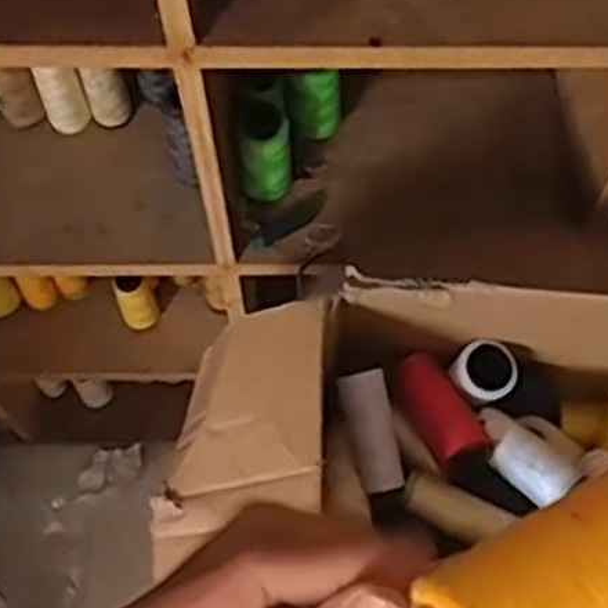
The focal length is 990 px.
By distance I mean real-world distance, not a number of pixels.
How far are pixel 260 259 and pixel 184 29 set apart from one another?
0.341 m

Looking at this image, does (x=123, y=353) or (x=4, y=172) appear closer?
(x=4, y=172)

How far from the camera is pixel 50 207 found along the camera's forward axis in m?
0.942

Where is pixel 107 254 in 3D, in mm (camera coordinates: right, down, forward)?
(-182, -46, 921)

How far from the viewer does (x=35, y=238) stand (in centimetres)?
93.3

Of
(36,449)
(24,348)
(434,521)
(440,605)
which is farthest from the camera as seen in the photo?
(36,449)

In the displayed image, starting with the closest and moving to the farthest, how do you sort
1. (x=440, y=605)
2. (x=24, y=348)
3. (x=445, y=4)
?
1. (x=440, y=605)
2. (x=445, y=4)
3. (x=24, y=348)

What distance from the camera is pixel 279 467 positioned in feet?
2.366

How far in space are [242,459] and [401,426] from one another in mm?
165

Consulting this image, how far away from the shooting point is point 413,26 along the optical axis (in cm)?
62.4

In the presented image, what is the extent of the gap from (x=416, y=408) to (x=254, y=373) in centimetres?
17.2

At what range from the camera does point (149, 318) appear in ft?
3.851

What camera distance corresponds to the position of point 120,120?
95.2 centimetres

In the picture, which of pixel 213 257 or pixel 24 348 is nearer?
pixel 213 257

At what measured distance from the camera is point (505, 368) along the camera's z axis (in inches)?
32.71

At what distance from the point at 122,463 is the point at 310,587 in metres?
1.223

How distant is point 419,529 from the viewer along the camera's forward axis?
848 millimetres

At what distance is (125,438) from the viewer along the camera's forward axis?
147.4 centimetres

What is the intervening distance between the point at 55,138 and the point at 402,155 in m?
0.335

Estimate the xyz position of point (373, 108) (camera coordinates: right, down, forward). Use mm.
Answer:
(68, -190, 954)

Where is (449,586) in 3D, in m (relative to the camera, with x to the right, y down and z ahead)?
(0.036, 0.070, 0.249)

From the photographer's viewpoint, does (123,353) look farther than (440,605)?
Yes

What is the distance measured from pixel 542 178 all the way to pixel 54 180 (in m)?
0.465
